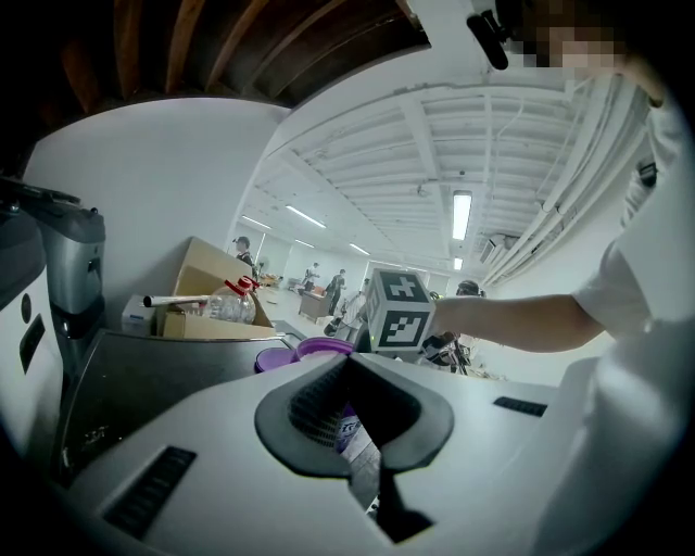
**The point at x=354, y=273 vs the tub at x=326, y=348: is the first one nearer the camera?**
No

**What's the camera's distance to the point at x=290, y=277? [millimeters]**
~4636 mm

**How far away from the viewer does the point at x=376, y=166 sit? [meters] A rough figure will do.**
~1.88 m

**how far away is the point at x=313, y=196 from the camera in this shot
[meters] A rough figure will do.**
~3.08 m

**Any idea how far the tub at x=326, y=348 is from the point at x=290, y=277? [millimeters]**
~4589 mm

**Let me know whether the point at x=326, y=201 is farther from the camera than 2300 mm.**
Yes

